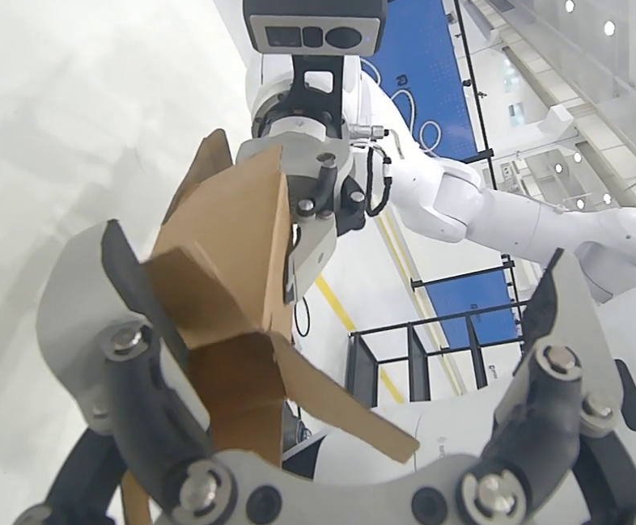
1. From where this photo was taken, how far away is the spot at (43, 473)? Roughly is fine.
approximately 26 cm
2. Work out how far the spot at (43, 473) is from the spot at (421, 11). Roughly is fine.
approximately 308 cm
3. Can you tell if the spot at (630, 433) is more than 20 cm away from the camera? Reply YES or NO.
YES
